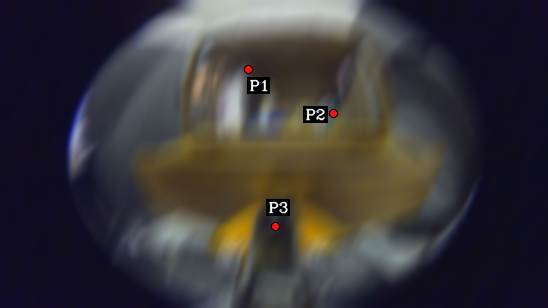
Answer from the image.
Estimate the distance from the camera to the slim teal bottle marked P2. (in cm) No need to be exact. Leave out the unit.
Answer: 56
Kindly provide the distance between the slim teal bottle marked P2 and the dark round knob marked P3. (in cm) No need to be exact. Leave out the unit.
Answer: 59
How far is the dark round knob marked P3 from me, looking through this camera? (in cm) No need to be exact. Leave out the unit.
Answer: 10
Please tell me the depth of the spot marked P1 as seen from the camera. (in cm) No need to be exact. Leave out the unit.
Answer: 55
